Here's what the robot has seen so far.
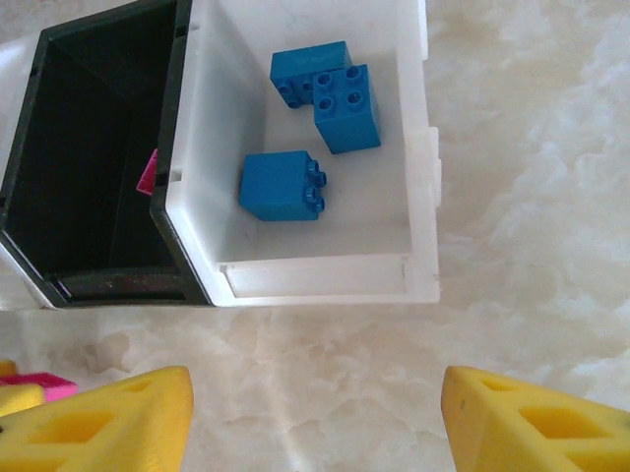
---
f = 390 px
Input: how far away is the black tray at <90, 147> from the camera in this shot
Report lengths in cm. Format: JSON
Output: {"answer_cm": 27.9}
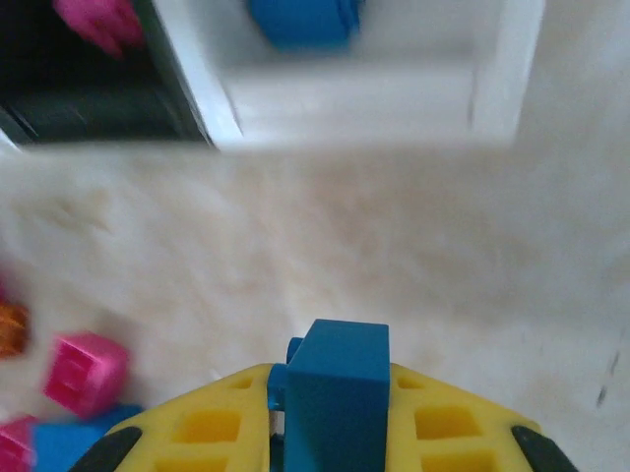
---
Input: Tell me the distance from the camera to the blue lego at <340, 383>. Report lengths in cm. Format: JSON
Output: {"answer_cm": 7.0}
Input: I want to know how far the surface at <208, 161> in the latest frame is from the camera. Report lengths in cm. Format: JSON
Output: {"answer_cm": 20.5}
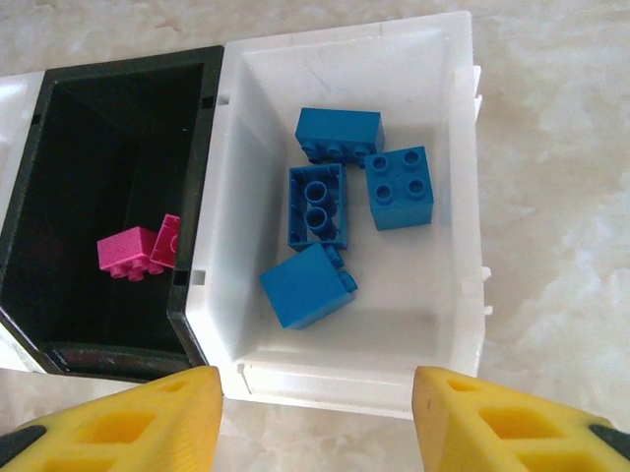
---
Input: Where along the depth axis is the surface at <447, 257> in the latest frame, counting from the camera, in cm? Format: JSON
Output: {"answer_cm": 15.7}
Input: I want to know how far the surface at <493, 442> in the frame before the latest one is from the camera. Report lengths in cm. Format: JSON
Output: {"answer_cm": 5.9}
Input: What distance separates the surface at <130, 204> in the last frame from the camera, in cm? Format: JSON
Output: {"answer_cm": 28.5}
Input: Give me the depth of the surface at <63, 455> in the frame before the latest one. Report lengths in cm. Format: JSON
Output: {"answer_cm": 17.9}
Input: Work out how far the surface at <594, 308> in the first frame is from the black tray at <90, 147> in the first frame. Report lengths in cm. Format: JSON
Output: {"answer_cm": 32.8}
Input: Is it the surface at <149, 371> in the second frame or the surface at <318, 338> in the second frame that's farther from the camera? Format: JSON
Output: {"answer": "surface at <149, 371> in the second frame"}
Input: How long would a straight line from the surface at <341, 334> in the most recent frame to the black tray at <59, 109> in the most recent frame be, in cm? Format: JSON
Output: {"answer_cm": 21.7}
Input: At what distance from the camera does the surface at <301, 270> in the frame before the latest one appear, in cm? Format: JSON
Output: {"answer_cm": 18.5}
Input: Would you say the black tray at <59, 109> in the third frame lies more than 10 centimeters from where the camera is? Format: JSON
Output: {"answer": true}
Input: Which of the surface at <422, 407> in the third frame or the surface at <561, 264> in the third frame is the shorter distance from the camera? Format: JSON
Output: {"answer": "surface at <422, 407> in the third frame"}
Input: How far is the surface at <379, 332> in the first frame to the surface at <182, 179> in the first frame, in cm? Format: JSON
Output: {"answer_cm": 13.1}
